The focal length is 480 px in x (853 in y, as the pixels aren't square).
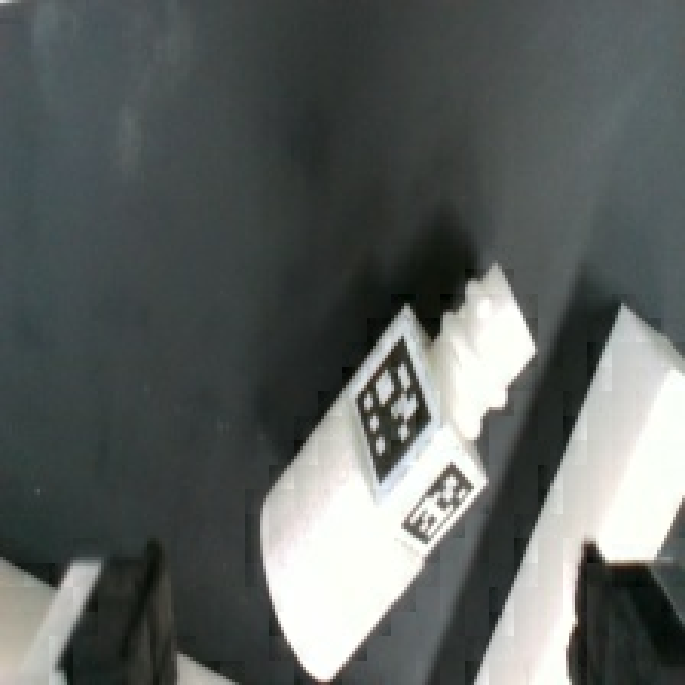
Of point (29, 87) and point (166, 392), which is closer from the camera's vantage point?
point (29, 87)

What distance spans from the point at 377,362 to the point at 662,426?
0.306 ft

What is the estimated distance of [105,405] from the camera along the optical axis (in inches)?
6.96

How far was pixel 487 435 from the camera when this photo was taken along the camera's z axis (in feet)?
0.60

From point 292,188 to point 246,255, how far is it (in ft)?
0.07

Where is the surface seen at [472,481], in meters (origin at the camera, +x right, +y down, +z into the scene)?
(0.039, 0.025, 0.150)

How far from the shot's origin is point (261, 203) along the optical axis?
0.16 m

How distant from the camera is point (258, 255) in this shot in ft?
0.54

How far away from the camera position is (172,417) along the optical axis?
179mm

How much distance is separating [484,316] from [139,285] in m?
0.12

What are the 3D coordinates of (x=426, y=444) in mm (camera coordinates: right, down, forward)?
(23, 17, 137)

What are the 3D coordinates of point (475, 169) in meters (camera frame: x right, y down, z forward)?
(0.043, -0.031, 0.161)

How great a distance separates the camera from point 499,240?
0.17 m

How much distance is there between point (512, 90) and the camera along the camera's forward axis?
0.511ft

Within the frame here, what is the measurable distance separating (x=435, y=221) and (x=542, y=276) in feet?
0.13

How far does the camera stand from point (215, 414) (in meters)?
0.18

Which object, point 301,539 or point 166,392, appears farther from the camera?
point 166,392

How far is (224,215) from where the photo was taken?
0.16 meters

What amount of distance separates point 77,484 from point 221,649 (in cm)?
6.8

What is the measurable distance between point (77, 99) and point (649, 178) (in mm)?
187

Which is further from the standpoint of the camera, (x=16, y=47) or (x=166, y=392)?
(x=166, y=392)
